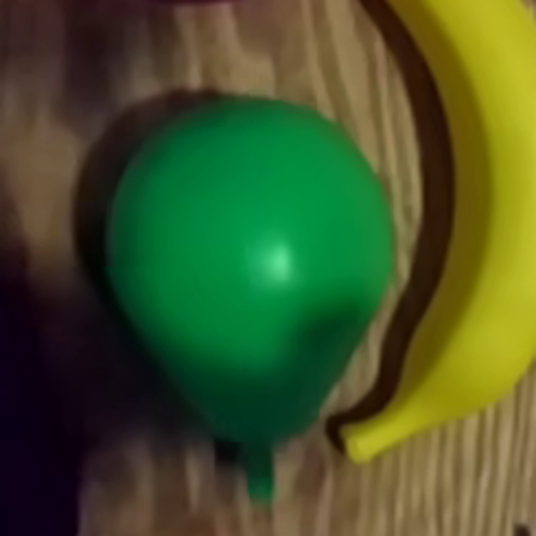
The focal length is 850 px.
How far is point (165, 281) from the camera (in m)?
0.175
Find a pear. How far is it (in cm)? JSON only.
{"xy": [250, 274], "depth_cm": 17.1}
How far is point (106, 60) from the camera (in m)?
0.216
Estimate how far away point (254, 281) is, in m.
0.172
